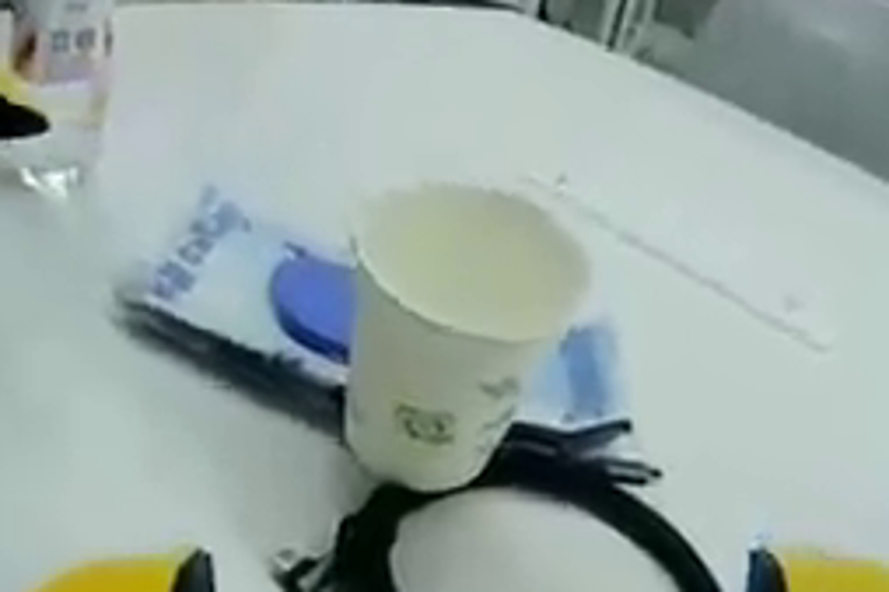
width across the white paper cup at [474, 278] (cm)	5.5
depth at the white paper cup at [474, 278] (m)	0.235
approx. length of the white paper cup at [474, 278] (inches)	3.8
